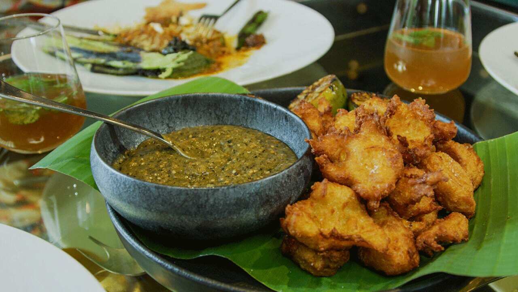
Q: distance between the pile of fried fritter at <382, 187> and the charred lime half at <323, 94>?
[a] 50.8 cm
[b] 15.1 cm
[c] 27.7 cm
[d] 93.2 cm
b
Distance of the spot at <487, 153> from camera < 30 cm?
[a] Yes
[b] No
b
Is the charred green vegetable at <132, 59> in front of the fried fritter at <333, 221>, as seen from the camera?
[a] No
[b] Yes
a
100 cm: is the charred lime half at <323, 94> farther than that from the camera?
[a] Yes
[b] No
b
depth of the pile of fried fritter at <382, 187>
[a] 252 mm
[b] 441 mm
b
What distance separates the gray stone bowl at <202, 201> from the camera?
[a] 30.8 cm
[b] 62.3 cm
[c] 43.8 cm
c
